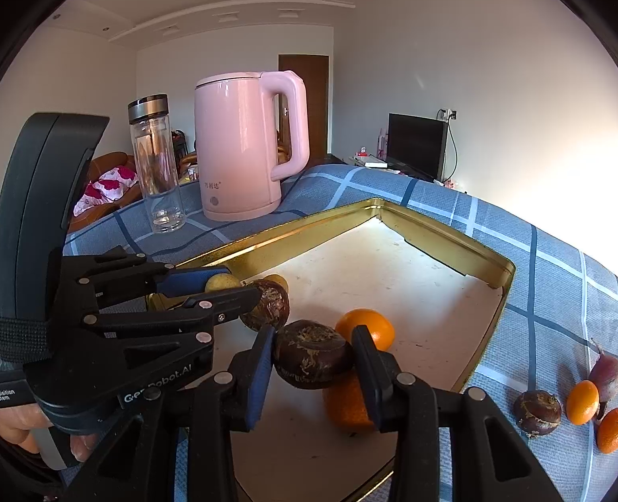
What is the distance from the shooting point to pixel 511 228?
255 millimetres

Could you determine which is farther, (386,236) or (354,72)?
(354,72)

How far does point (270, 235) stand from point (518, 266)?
304mm

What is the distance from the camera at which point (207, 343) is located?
0.294ft

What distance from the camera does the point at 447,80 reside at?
4.163 feet

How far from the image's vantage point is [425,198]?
0.33 meters

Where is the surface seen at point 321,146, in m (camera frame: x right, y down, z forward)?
(0.227, -1.925, 4.210)

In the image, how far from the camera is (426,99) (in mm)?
1570

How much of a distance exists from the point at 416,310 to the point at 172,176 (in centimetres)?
36.5

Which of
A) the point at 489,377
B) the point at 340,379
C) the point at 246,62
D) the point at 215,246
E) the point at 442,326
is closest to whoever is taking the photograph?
the point at 340,379

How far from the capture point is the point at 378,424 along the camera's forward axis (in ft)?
0.20

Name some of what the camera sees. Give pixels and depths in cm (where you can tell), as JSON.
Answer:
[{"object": "dark brown fruit", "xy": [311, 355], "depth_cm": 9.8}, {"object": "orange fruit", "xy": [347, 404], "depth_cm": 9.9}, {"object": "purple fruit", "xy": [608, 372]}]

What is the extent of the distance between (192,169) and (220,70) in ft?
7.15

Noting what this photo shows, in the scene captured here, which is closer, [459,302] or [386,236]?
[459,302]

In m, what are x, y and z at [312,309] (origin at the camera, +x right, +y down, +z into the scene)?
(0.003, 0.049, 0.201)

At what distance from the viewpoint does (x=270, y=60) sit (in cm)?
319.9

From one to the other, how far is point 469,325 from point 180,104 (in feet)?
14.81

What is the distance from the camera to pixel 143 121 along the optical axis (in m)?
0.25
